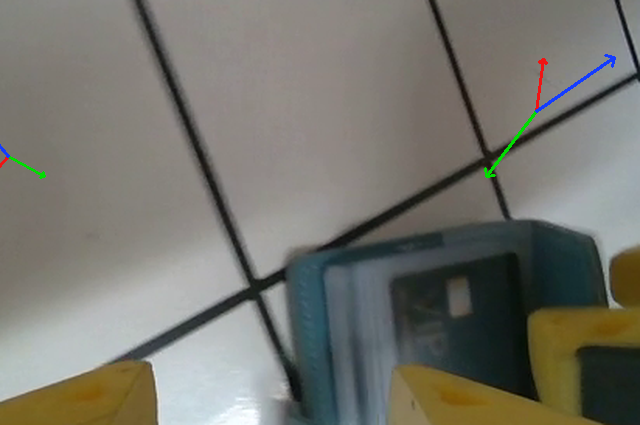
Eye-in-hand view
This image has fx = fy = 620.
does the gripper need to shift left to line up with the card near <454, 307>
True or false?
false
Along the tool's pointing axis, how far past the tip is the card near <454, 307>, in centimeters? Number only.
8.4
